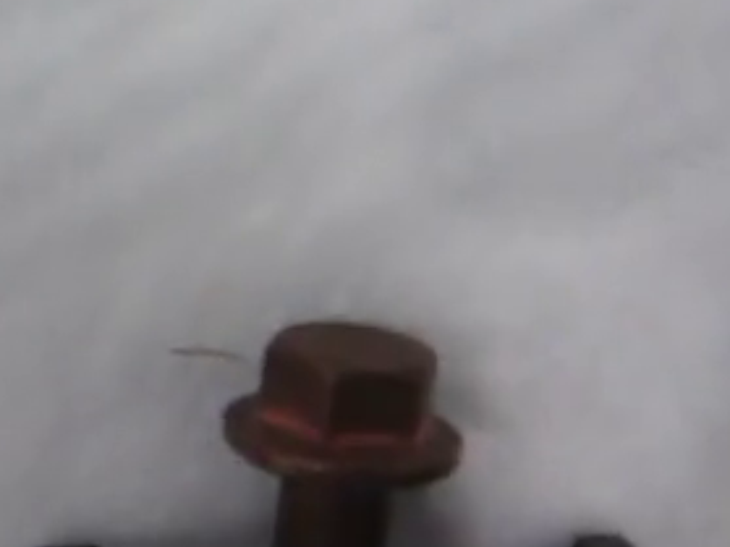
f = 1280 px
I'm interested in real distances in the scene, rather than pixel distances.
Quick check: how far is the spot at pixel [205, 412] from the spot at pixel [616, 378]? About 3.6 centimetres.
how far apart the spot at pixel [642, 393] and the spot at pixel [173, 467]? About 4.2 centimetres.
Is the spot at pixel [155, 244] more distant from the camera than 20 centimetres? No.
